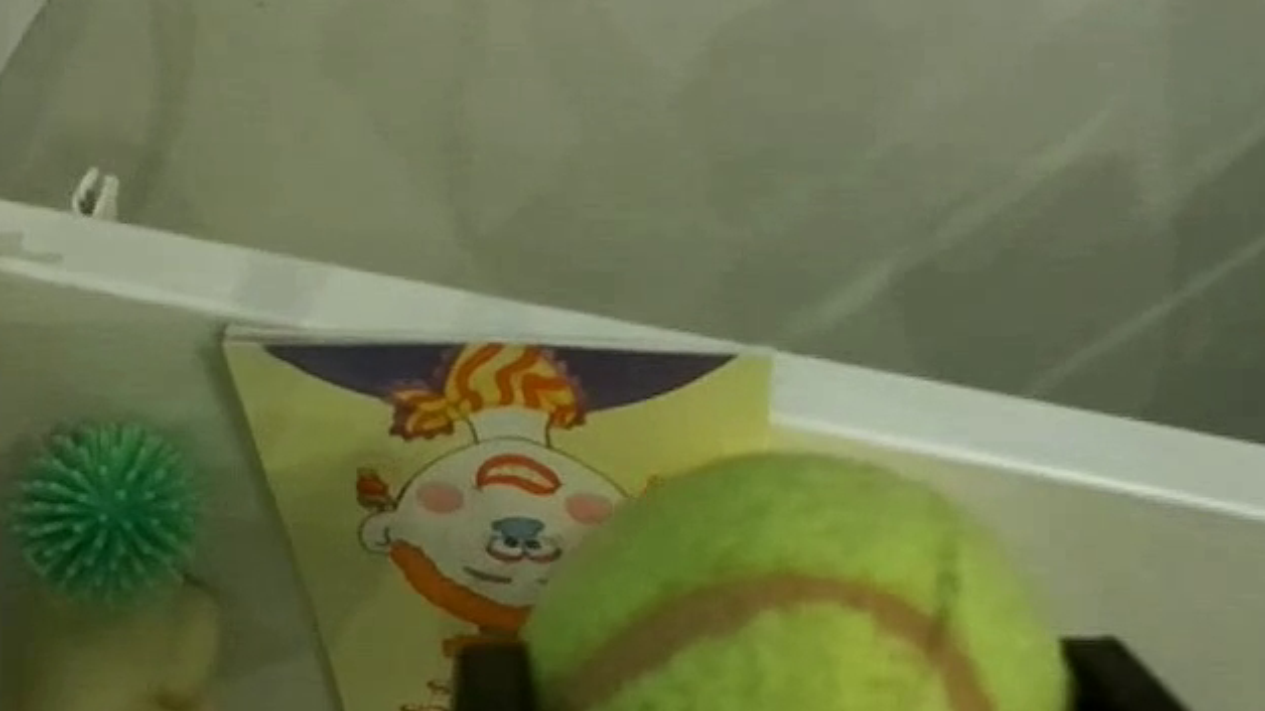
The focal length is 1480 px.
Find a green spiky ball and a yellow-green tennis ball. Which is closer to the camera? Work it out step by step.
Green spiky ball: at (109, 506), depth ≈ 29.2 cm
Yellow-green tennis ball: at (790, 647), depth ≈ 15.0 cm
Depths: 15.0 < 29.2
Closer to the camera: yellow-green tennis ball
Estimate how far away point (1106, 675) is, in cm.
15.1
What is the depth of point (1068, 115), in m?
0.52
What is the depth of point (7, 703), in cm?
32.6
